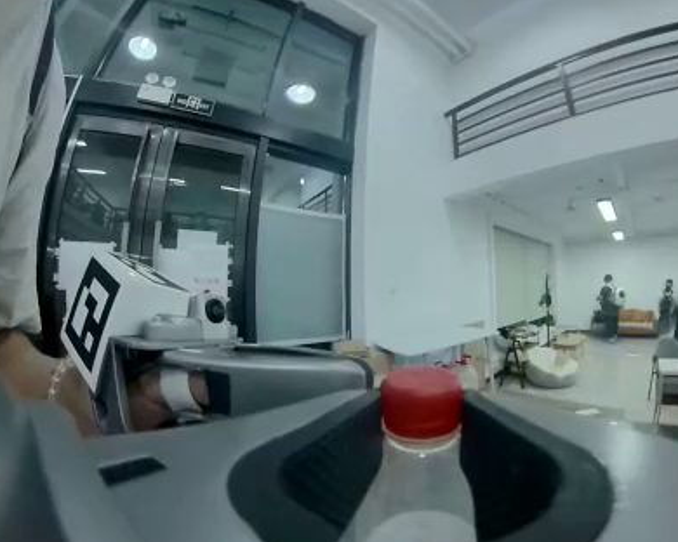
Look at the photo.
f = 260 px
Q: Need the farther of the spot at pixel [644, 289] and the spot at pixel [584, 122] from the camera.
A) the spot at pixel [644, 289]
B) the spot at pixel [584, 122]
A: A
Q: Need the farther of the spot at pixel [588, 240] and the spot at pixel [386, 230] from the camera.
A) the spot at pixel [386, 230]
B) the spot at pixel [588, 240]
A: B
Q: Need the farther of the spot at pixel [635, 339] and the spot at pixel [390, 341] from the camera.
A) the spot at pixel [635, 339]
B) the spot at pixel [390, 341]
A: A
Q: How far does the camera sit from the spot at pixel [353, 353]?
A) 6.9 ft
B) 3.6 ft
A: A
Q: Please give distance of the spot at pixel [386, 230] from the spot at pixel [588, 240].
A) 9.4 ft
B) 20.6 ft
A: B
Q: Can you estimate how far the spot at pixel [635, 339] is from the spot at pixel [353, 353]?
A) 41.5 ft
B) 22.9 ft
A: B
